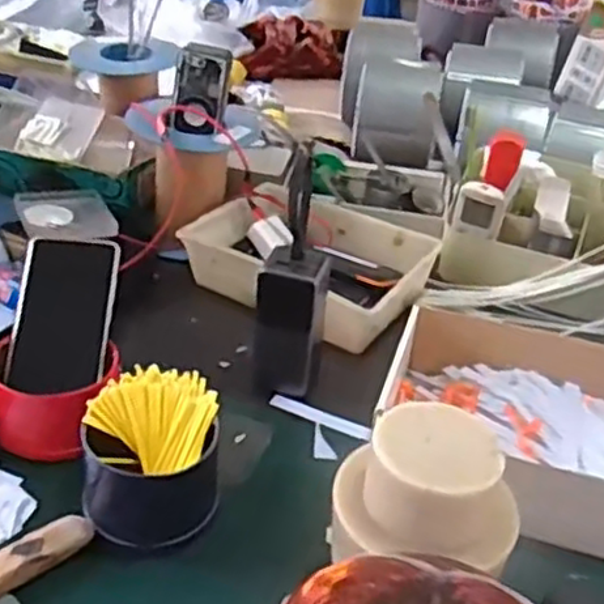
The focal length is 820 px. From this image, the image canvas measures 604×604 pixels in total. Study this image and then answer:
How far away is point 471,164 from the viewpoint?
0.977 meters

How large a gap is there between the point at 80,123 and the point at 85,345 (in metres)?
0.404

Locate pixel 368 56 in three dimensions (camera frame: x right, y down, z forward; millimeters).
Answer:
(94, -355, 1169)

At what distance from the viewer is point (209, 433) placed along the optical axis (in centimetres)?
61.5

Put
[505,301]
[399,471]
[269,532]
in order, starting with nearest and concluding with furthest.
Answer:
[399,471], [269,532], [505,301]

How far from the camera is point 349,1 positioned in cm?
170.9

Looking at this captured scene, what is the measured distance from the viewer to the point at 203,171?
3.035 feet

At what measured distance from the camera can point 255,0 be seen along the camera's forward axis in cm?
169.8

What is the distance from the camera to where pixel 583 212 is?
0.950 meters

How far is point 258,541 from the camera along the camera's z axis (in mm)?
643

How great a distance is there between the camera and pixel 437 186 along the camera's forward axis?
1082mm

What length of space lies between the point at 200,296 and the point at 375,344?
19.9 cm

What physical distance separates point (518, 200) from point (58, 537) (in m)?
0.618

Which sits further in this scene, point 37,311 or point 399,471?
point 37,311

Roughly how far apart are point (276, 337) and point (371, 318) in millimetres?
130

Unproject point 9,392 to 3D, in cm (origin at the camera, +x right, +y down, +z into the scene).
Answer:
(-23.8, 7.3, 66.8)

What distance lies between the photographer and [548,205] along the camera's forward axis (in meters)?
0.901

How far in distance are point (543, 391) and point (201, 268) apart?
0.375 metres

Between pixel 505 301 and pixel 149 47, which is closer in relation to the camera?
pixel 505 301

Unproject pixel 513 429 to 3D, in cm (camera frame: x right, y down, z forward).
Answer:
(17.6, 10.5, 69.3)

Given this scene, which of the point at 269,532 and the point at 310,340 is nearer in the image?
the point at 269,532

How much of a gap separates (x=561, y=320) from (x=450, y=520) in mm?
445

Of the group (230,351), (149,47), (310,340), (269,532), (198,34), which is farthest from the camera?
(198,34)
